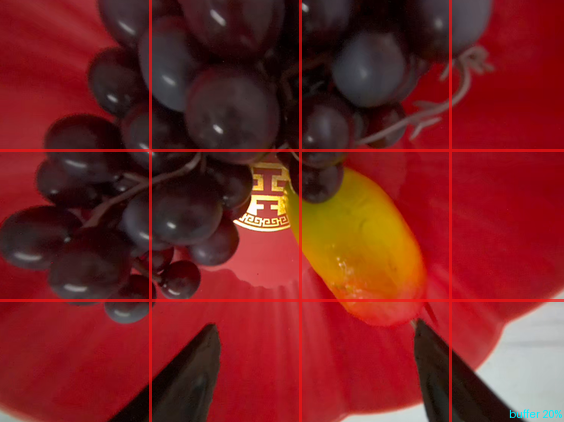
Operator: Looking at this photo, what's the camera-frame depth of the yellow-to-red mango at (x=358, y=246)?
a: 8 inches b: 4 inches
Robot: b
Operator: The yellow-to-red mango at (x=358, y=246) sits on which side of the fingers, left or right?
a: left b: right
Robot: b
